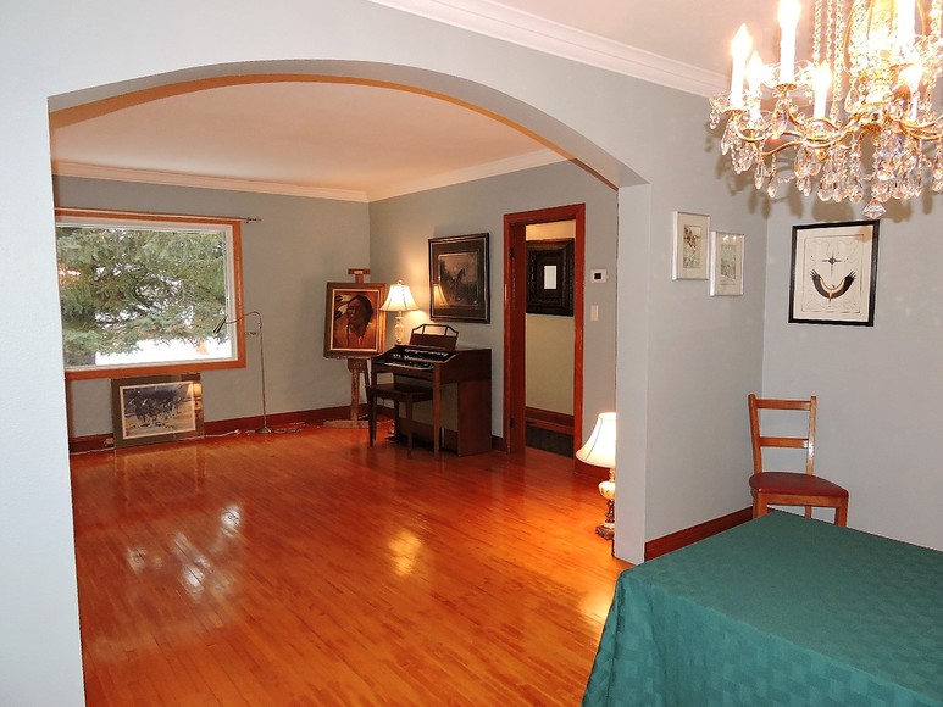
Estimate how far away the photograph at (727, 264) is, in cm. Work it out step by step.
Endpoints: (727, 233), (726, 296)
Real size ≈ 35.1 cm
Apparent size = √((727 - 726)² + (296 - 233)²) = 63 px
Focal length ≈ 650 px
Depth = focal length · real size / apparent size = 650 · 35.1 / 63 = 362.1 cm
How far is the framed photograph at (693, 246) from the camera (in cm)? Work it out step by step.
Endpoints: (692, 213), (690, 280)
Real size ≈ 35.4 cm
Apparent size = √((692 - 690)² + (280 - 213)²) = 67 px
Depth = focal length · real size / apparent size = 650 · 35.4 / 67 = 343.4 cm
